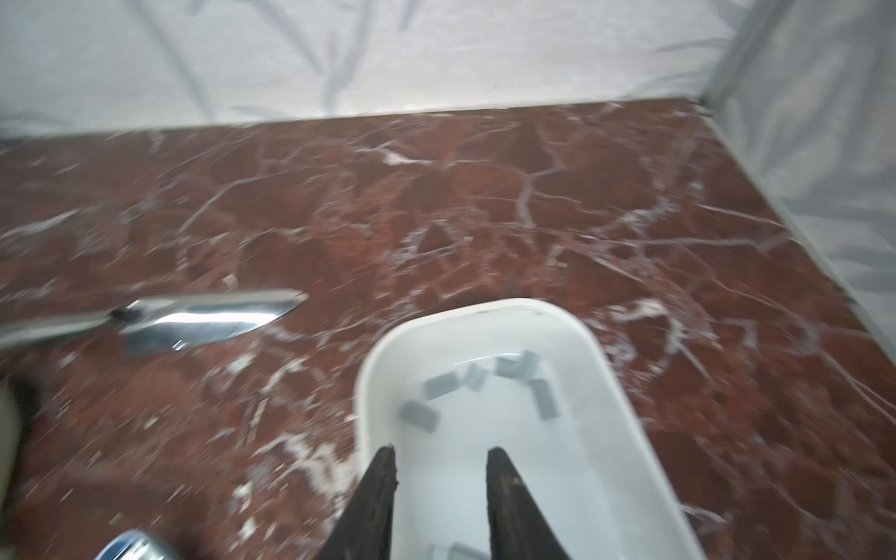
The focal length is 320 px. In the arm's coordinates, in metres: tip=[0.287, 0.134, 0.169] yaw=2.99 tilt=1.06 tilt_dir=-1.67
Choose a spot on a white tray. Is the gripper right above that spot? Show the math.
White tray: pixel (484, 306)
Where the gripper would land: (455, 489)
Gap right in the picture ≈ 0.028 m
Gap up in the picture ≈ 0.103 m
Picture right, in the arm's axes = (cos(yaw), sin(yaw)) = (cos(2.99), sin(2.99)) = (-0.989, 0.151)
Picture up, in the arm's axes = (-sin(yaw), cos(yaw)) = (-0.151, -0.989)
Move = gap right × picture right + gap up × picture up = 0.028 × (-0.989, 0.151) + 0.103 × (-0.151, -0.989) = (-0.043, -0.098) m
Goal = tip + move = (0.287, 0.134) + (-0.043, -0.098) = (0.244, 0.036) m
Distance to move = √((-0.043)² + (-0.098)²) = 0.107 m
Lined up (within 0.02 m)? 0.107 ≥ 0.02, so no
